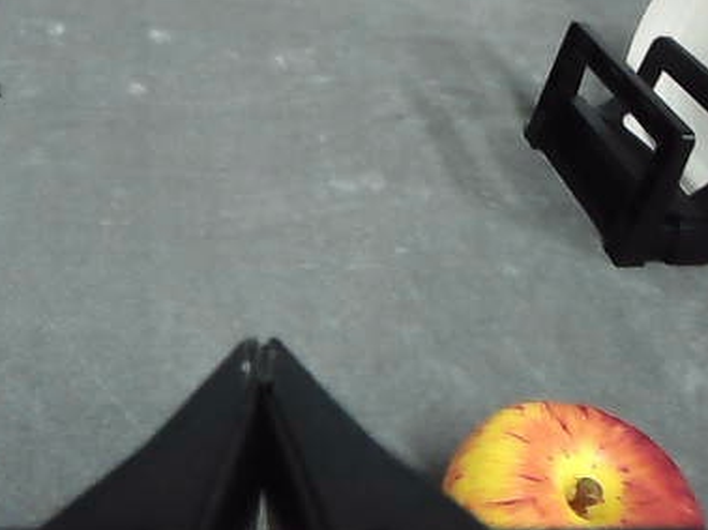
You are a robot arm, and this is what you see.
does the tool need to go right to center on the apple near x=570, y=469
Yes

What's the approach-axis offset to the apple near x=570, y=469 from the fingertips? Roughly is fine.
9 cm

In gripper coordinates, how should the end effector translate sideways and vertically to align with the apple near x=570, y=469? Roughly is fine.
9 cm right / 9 cm down

